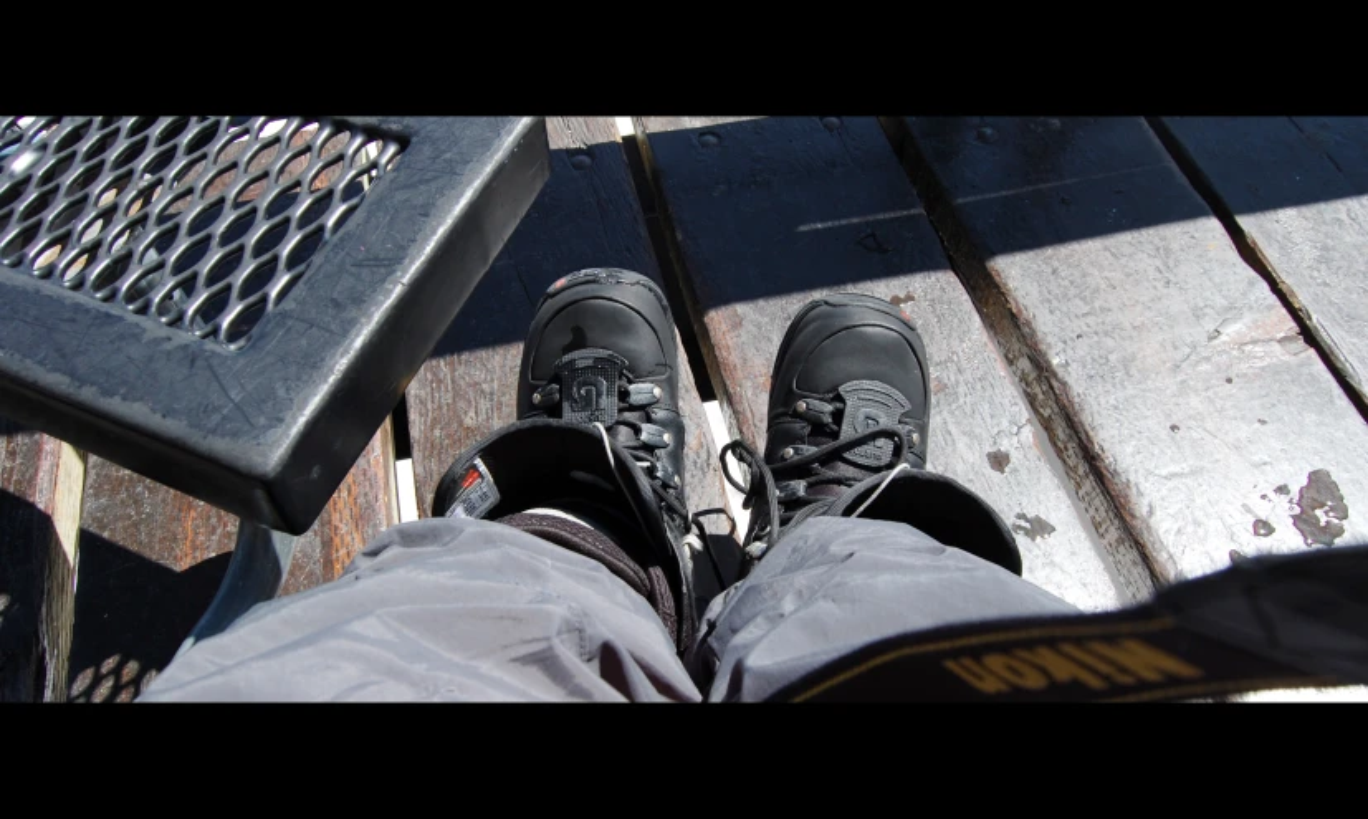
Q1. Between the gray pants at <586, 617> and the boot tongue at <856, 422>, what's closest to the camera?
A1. The gray pants

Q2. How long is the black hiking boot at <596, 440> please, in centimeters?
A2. ~26.8 cm

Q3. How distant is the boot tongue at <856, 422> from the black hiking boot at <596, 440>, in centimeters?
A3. ~22.3 cm

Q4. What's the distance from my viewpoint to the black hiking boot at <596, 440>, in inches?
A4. ~31.9 in

